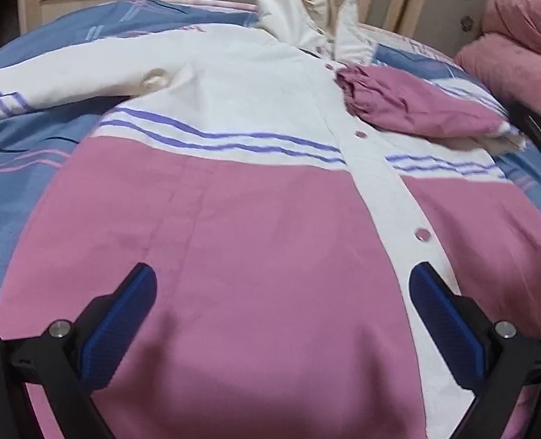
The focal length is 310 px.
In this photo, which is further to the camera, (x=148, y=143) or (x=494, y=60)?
(x=494, y=60)

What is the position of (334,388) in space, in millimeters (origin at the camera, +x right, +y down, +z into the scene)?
(33, 93, 147)

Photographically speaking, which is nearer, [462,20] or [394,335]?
[394,335]

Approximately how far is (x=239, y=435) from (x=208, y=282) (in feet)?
0.287

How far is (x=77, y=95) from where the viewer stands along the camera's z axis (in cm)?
24.7

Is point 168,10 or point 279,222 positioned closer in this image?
point 279,222

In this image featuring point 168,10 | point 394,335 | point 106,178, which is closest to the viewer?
point 394,335

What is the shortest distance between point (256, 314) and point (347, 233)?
0.099 m

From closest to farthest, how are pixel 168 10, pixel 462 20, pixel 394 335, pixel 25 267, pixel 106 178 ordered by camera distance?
pixel 25 267 < pixel 394 335 < pixel 106 178 < pixel 168 10 < pixel 462 20

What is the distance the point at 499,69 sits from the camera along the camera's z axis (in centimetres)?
69.1

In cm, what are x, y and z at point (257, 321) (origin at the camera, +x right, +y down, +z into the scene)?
(-0.7, 5.6, 16.3)

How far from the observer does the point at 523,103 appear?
0.135m

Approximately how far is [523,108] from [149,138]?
0.937ft

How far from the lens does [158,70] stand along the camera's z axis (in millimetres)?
283

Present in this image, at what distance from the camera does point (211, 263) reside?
0.181 m

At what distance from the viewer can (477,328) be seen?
0.072 m

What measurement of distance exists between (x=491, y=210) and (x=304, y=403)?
292 mm

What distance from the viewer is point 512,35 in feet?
2.132

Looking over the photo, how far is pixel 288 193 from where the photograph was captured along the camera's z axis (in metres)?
0.243

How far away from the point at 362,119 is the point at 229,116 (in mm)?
187

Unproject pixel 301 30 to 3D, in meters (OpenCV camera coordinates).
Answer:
(0.053, -0.329, 0.464)

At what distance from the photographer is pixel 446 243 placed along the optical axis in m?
0.237
